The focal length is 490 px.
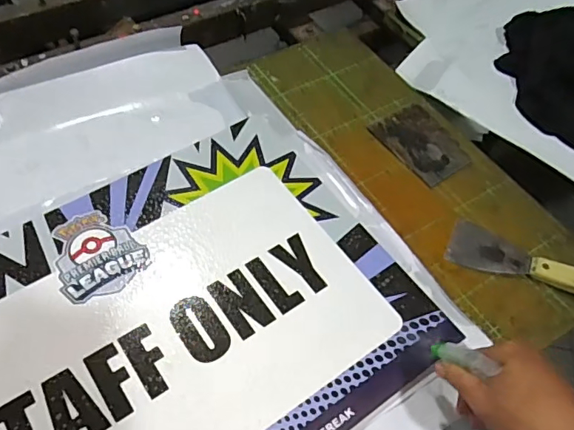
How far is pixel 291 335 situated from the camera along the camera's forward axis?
0.547m

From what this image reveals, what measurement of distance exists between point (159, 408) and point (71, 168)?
14.37 inches

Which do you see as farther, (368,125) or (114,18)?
(114,18)

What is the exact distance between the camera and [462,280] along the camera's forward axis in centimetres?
62.5

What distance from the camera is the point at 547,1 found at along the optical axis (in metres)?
0.959

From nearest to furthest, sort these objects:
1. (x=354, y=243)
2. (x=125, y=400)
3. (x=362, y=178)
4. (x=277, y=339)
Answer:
(x=125, y=400) < (x=277, y=339) < (x=354, y=243) < (x=362, y=178)

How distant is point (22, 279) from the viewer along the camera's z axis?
1.824 ft

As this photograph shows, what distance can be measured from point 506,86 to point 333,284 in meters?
0.478

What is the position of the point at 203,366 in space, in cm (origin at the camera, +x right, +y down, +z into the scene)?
(-8.9, 16.2, 51.8)

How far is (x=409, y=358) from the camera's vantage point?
1.774 ft

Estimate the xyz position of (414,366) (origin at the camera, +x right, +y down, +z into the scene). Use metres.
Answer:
(0.140, 0.166, 0.538)

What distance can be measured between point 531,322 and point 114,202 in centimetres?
53.4

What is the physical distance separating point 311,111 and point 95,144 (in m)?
0.319

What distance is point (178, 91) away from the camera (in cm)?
75.3

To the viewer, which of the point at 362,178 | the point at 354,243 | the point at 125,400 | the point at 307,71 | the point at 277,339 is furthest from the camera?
the point at 307,71

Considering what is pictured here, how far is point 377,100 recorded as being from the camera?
2.609 ft

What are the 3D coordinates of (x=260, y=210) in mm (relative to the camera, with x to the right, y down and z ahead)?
(-34, -6, 633)

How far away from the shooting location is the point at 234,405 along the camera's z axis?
0.497 m

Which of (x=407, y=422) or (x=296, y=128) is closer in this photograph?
(x=407, y=422)

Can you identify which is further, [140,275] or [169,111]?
[169,111]

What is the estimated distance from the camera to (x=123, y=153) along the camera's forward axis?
0.697 metres

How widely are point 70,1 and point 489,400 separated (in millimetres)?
843

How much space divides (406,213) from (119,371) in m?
0.411
